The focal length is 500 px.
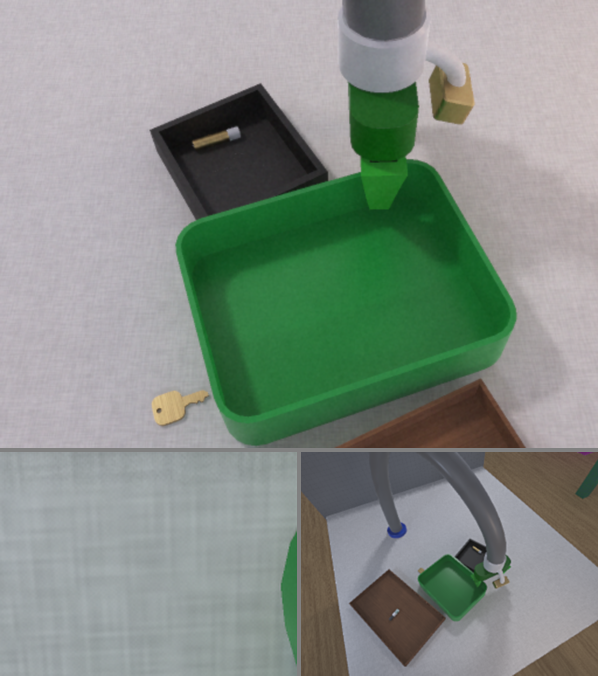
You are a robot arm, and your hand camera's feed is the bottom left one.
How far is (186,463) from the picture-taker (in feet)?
0.259

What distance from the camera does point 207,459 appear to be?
79 millimetres

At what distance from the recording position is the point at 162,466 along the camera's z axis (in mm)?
79

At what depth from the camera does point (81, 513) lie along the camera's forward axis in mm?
80

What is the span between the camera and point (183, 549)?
0.272ft
